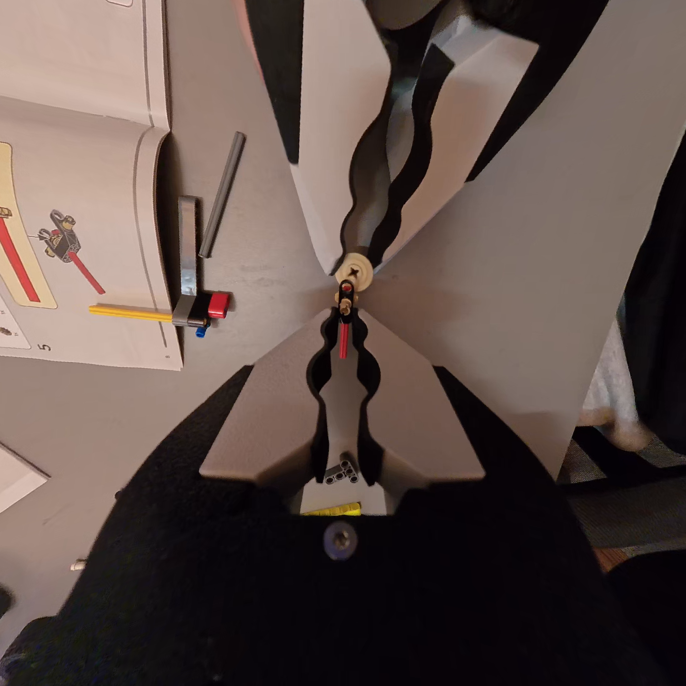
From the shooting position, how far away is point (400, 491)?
7.0cm

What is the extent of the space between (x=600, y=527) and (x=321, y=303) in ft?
1.311

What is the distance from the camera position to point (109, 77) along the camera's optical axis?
0.128 metres

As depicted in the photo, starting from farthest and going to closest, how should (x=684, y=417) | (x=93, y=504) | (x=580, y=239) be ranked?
(x=684, y=417)
(x=93, y=504)
(x=580, y=239)

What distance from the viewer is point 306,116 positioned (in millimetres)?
86

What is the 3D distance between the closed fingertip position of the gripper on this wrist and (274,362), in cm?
6.3

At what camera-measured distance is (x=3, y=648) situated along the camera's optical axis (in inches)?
9.39

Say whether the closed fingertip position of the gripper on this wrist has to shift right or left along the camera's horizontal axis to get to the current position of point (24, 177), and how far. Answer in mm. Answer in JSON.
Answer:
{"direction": "left", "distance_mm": 135}

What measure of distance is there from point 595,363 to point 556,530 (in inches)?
8.39

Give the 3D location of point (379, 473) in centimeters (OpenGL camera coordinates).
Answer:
(0.9, -3.3, -7.2)

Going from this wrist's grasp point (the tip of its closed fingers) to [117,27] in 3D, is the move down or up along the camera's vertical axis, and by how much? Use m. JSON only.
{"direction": "up", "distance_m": 0.121}

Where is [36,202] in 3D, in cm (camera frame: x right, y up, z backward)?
(-13.3, 6.1, -12.5)

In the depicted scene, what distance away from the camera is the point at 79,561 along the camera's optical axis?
0.216 m

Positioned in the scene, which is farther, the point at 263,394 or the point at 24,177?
the point at 24,177

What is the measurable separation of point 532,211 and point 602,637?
0.627 ft

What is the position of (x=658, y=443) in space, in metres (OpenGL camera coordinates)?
(0.364, -0.116, -0.332)

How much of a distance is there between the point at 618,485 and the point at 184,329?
448 mm

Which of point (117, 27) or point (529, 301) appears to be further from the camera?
point (529, 301)

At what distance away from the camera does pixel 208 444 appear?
7.1 cm

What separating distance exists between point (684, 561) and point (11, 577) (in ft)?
1.586

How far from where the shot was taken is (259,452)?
2.71 inches

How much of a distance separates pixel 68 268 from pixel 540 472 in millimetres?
202

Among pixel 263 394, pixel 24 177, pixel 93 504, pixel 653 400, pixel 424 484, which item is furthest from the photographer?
pixel 653 400

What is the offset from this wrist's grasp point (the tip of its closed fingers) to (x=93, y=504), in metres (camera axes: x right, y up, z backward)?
(-0.176, -0.128, -0.051)

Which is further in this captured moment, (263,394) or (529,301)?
(529,301)

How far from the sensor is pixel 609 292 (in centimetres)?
19.3

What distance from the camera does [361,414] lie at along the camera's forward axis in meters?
0.080
